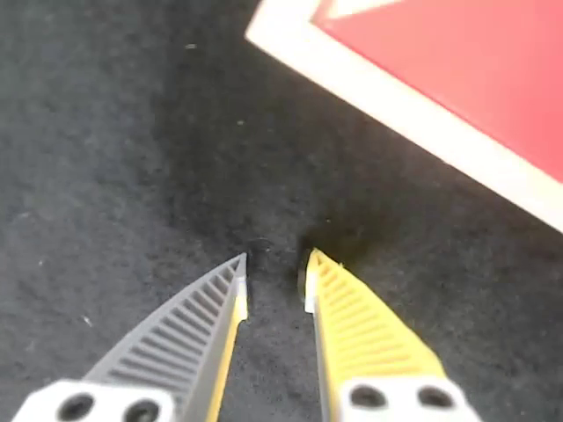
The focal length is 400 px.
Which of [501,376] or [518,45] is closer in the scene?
[518,45]

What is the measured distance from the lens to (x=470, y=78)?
95 millimetres

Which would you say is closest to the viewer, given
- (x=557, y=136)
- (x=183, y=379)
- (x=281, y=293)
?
(x=183, y=379)

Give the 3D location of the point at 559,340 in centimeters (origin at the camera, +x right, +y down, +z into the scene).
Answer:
(8.8, 4.1, 12.2)

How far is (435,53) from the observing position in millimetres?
94

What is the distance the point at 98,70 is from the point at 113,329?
0.083 meters

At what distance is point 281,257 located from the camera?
0.119 meters

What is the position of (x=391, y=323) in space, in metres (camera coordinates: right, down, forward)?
(0.028, 0.027, 0.094)

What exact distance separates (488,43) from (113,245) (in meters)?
0.114

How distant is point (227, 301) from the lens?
4.01 inches

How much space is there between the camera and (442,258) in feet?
0.380

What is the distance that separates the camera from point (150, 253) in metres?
0.123

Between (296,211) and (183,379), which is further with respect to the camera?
(296,211)

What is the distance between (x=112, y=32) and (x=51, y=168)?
0.042 metres

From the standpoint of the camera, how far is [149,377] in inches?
3.11

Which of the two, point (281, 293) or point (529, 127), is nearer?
point (529, 127)

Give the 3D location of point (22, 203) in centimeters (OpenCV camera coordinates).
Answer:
(-7.4, -0.1, 11.9)

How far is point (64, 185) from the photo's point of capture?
11.5 cm

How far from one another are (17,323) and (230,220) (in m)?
0.086

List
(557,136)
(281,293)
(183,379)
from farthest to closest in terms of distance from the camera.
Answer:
(281,293)
(557,136)
(183,379)

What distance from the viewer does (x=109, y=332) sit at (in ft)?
0.445

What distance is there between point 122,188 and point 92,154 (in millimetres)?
12

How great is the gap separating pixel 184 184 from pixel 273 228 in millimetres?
28
